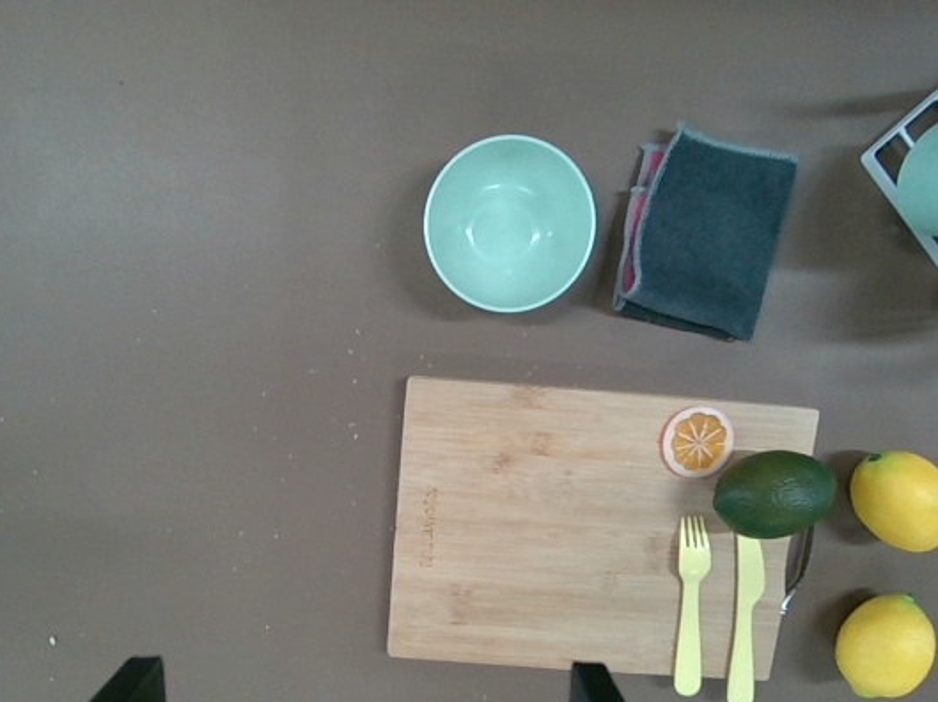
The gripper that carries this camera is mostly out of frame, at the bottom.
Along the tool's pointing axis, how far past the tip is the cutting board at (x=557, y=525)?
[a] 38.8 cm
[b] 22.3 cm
[a]
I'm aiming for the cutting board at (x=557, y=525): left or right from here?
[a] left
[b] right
[b]
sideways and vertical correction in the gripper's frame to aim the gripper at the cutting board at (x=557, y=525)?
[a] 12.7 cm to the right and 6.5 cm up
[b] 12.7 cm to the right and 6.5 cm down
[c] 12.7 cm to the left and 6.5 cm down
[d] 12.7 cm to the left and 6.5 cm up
[b]
